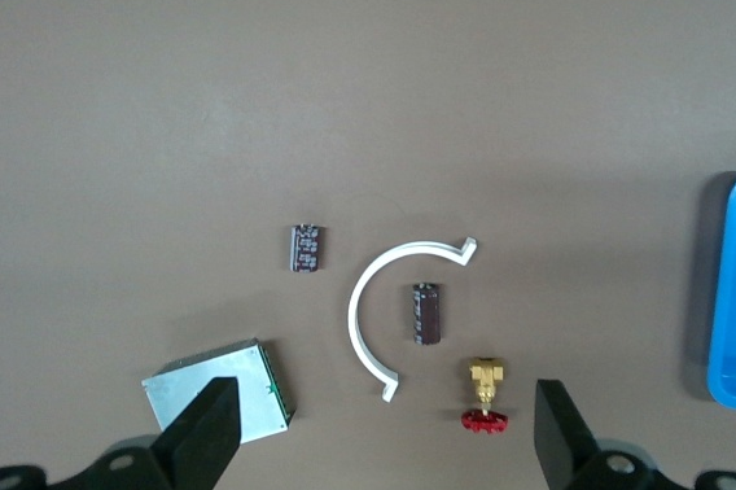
<question>Shift needed to aim at the red handle, excluding any forward motion?</question>
<answer>Approximately 8.1cm to the right and 19.1cm down.</answer>
<question>Gripper aimed at the dark cylindrical electrolytic capacitor, within 3.2cm?</question>
<answer>no</answer>
<question>Ignoring left-right and up-down, how far ahead of the fingers along the gripper's axis is the white curved strip?</question>
<answer>Roughly 36.6cm.</answer>
